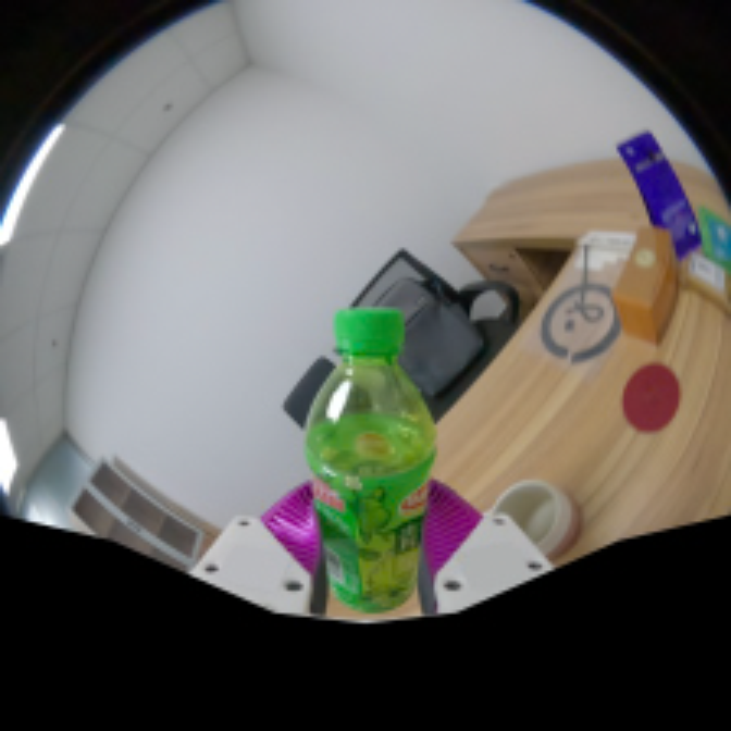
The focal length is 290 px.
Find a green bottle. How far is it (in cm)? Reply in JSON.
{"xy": [370, 484], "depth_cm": 8.6}
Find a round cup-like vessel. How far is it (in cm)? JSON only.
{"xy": [533, 520], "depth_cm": 22.7}
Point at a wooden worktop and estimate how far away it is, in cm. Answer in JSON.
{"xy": [540, 360], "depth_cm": 38.1}
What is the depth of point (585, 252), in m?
0.384
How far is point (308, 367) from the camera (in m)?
1.587
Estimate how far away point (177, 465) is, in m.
1.706
